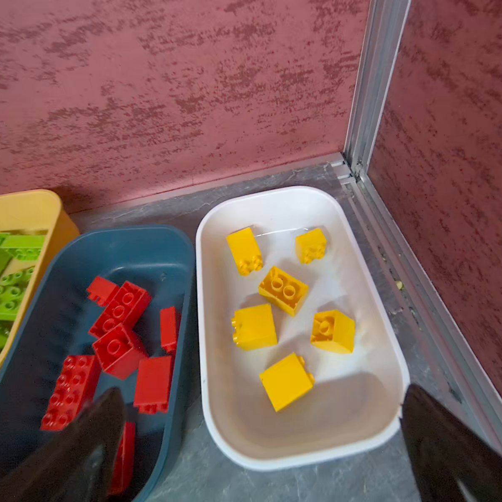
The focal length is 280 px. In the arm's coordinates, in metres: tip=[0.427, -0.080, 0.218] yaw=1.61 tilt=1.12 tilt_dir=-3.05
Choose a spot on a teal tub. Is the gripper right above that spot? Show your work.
Teal tub: pixel (122, 232)
Spot straight below the gripper: (280, 446)
Gap right in the picture: about -0.171 m
Gap up in the picture: about 0.194 m
Picture right, in the arm's axes = (cos(yaw), sin(yaw)) = (cos(1.61), sin(1.61)) = (-0.039, 0.999)
Picture up, in the arm's axes = (-sin(yaw), cos(yaw)) = (-0.999, -0.039)
Move = gap right * picture right + gap up * picture up = -0.171 * (-0.039, 0.999) + 0.194 * (-0.999, -0.039) = (-0.187, -0.178) m
Goal = tip + move = (0.427, -0.080) + (-0.187, -0.178) = (0.240, -0.258) m
Length of the move = sqrt((-0.187)^2 + (-0.178)^2) = 0.258 m
Lined up (within 0.02 m)? 0.258 >= 0.02, so no
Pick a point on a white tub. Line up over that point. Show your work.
White tub: pixel (279, 193)
Spot straight below the gripper: (280, 446)
Gap right in the picture: about 0.014 m
Gap up in the picture: about 0.230 m
Picture right, in the arm's axes = (cos(yaw), sin(yaw)) = (cos(1.61), sin(1.61)) = (-0.039, 0.999)
Picture up, in the arm's axes = (-sin(yaw), cos(yaw)) = (-0.999, -0.039)
Move = gap right * picture right + gap up * picture up = 0.014 * (-0.039, 0.999) + 0.230 * (-0.999, -0.039) = (-0.230, 0.005) m
Goal = tip + move = (0.427, -0.080) + (-0.230, 0.005) = (0.197, -0.075) m
Length of the move = sqrt((-0.230)^2 + 0.005^2) = 0.230 m
Lined up before moving (within 0.02 m)? 0.230 >= 0.02, so no
